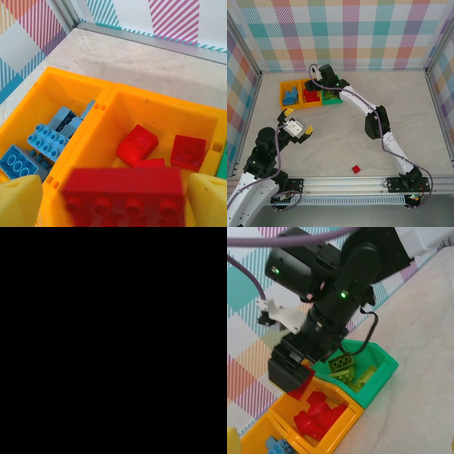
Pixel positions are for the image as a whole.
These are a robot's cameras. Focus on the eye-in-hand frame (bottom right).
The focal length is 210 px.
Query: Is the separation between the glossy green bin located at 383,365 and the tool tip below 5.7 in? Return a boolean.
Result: false
